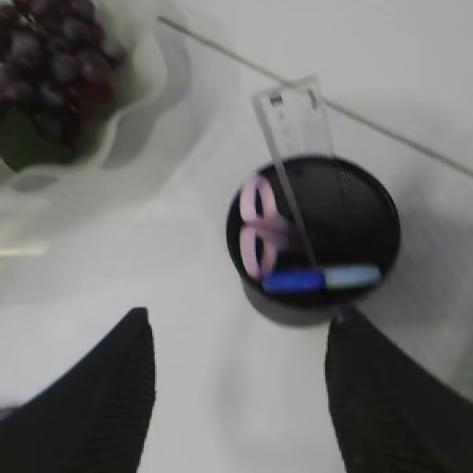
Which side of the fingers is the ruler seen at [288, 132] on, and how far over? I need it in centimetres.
right by 2.5
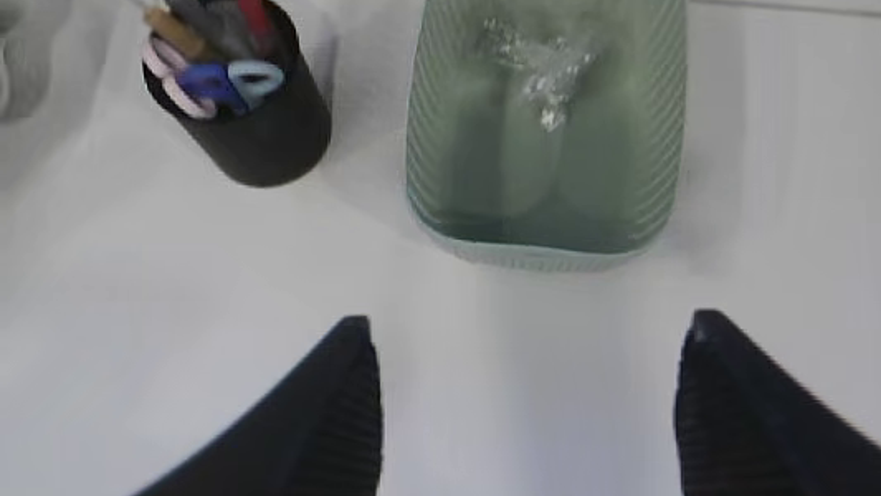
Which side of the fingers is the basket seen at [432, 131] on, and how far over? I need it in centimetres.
left by 4.9
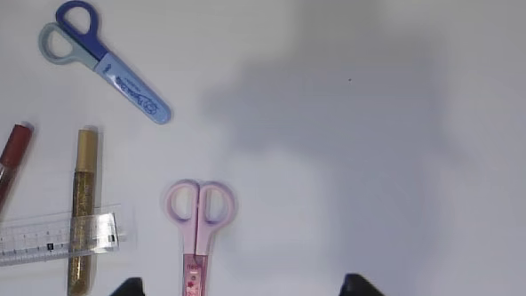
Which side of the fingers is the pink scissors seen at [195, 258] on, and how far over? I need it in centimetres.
left by 3.0
